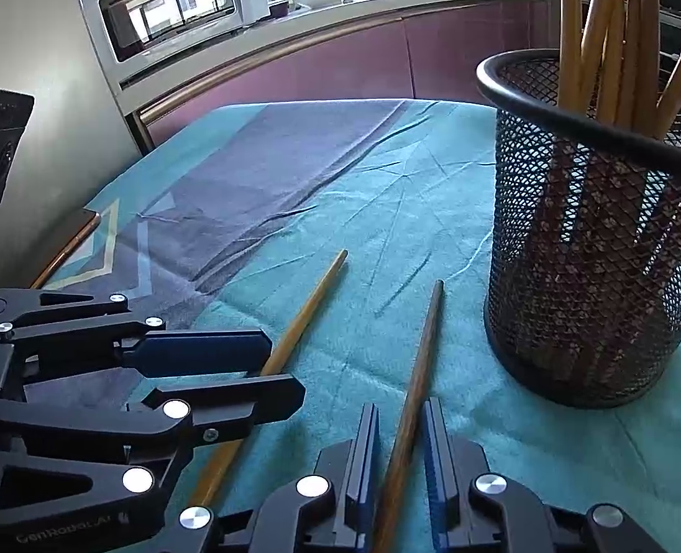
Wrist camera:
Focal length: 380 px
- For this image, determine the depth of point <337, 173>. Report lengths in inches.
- approximately 9.6 inches
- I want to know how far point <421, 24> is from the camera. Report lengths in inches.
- approximately 35.1 inches
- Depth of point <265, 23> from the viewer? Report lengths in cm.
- approximately 74.4 centimeters
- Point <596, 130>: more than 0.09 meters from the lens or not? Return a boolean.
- false
